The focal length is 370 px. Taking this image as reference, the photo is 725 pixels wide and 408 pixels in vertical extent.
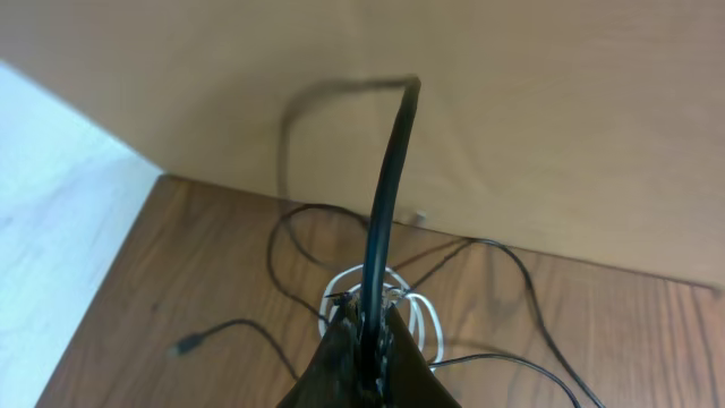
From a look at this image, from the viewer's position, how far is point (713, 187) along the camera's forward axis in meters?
0.258

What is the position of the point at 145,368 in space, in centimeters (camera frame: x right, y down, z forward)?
(-28.5, 22.3, 48.7)

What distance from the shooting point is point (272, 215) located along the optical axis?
0.553 m

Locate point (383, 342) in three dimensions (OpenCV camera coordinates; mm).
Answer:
(5, 29, 76)

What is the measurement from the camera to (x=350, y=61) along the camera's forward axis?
24.4 cm

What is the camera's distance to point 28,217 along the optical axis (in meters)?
0.443

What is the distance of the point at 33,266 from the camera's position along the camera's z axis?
17.97 inches

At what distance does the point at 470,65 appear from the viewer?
0.218 m

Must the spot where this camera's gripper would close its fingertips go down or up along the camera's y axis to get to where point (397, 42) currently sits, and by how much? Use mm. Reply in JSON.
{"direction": "up", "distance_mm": 130}

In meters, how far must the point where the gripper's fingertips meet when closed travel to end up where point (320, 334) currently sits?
0.401

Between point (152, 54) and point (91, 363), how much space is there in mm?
447

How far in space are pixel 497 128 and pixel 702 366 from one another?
0.376m

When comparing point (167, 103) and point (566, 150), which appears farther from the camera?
point (167, 103)

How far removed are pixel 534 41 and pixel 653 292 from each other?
0.397m

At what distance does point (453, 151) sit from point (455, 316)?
0.774 ft

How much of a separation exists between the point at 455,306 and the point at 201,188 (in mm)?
429

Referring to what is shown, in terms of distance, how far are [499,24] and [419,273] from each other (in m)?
0.347

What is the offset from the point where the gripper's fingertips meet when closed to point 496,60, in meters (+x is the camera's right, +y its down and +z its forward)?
(0.079, -0.116, 0.115)

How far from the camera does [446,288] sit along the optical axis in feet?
1.537

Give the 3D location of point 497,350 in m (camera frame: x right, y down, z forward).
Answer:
(0.163, 0.175, 0.430)

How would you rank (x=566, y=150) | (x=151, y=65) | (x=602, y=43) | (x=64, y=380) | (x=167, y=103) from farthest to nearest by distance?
(x=64, y=380)
(x=167, y=103)
(x=151, y=65)
(x=566, y=150)
(x=602, y=43)

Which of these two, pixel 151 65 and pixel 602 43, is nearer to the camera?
pixel 602 43

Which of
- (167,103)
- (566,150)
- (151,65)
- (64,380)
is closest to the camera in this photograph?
(566,150)

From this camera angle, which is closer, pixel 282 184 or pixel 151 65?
pixel 151 65

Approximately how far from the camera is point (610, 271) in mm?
445

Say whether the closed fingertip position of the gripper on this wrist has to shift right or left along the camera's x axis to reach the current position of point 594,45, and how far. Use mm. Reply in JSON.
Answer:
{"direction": "right", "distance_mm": 119}

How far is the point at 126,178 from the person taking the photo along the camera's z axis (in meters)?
0.561
